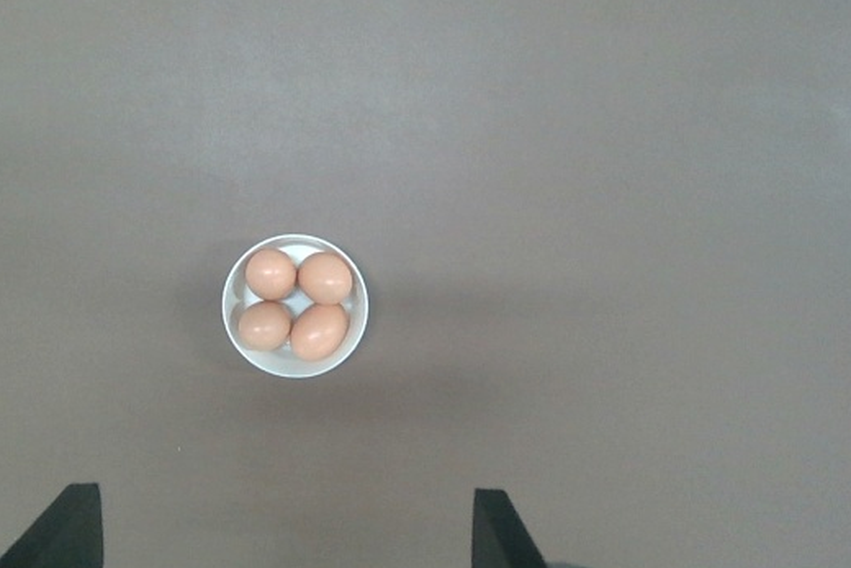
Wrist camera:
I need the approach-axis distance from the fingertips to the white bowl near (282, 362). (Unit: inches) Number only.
14.2

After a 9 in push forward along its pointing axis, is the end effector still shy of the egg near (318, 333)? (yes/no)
Yes

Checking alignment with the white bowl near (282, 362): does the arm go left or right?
left

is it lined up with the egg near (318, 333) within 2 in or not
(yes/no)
Yes

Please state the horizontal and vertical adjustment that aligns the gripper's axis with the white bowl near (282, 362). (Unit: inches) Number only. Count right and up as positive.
[-1.2, -2.2]

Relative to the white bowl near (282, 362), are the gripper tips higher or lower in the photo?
Lower

